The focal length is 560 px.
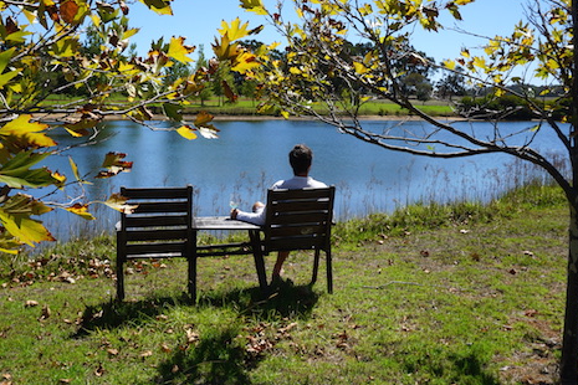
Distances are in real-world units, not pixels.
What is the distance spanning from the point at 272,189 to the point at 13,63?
3513mm

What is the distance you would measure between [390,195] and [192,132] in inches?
522

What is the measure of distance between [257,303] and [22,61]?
3.26 meters

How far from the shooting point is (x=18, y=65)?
1959 millimetres

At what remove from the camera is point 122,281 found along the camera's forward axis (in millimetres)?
5036

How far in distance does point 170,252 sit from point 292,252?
254cm

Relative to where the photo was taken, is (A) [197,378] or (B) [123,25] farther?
(A) [197,378]

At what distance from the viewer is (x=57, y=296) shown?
214 inches

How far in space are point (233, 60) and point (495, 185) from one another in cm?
1327

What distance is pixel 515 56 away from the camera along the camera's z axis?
4.34 m

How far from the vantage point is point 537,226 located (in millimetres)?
8502

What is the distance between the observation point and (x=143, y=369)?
12.4 ft

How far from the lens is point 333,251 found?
761 centimetres

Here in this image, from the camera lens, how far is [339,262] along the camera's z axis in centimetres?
699

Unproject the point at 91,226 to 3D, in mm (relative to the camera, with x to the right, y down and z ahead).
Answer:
(-3174, 549, 8963)

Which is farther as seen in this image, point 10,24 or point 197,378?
point 197,378

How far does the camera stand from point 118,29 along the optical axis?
241 centimetres

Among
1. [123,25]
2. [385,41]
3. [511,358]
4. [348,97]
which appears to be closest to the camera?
[123,25]

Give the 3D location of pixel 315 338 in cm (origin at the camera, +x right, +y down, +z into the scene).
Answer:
(20, 110, 430)

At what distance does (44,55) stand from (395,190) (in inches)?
546

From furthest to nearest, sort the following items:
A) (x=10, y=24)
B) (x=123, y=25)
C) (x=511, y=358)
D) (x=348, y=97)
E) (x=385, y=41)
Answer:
(x=348, y=97)
(x=511, y=358)
(x=385, y=41)
(x=123, y=25)
(x=10, y=24)

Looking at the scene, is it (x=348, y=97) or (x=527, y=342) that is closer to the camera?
(x=527, y=342)

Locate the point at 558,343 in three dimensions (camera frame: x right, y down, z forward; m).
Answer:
(2.00, 1.12, 4.28)
